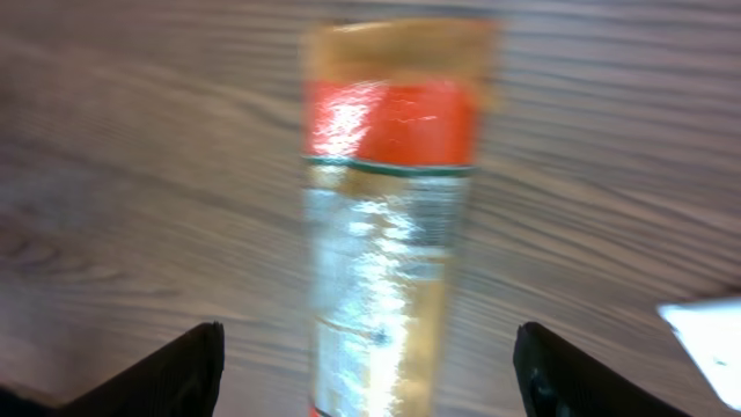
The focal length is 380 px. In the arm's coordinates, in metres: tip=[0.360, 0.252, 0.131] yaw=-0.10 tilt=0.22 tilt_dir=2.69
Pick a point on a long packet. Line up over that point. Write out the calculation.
Long packet: pixel (397, 68)
Where the gripper would land: (415, 186)
Gap right in the image ≈ -0.011 m
Gap up in the image ≈ 0.065 m
Image right, in the arm's axes = (cos(yaw), sin(yaw)) = (cos(-0.10), sin(-0.10)) = (0.995, -0.100)
Image up, in the arm's axes = (-sin(yaw), cos(yaw)) = (0.100, 0.995)
Move = gap right × image right + gap up × image up = -0.011 × (0.995, -0.100) + 0.065 × (0.100, 0.995) = (-0.004, 0.066) m
Goal = tip + move = (0.360, 0.252) + (-0.004, 0.066) = (0.356, 0.318) m
Distance to move = √((-0.004)² + 0.066²) = 0.066 m
Lined up before the move (within 0.02 m)? 0.066 ≥ 0.02, so no
